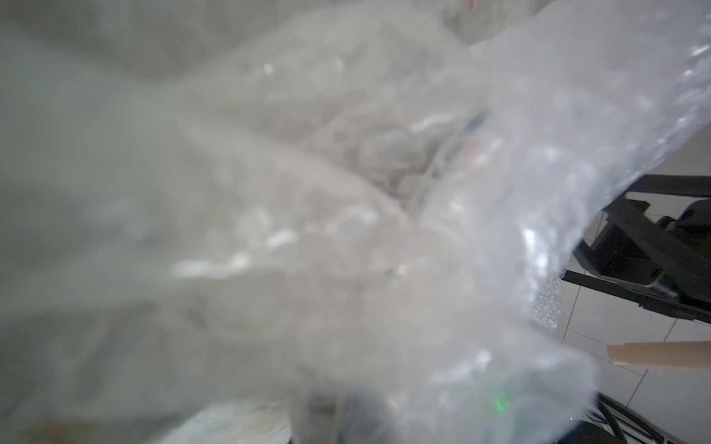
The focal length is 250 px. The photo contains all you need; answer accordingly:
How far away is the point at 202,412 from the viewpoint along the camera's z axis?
81mm

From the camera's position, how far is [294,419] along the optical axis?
0.097 m

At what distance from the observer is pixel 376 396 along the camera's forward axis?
7.3 cm
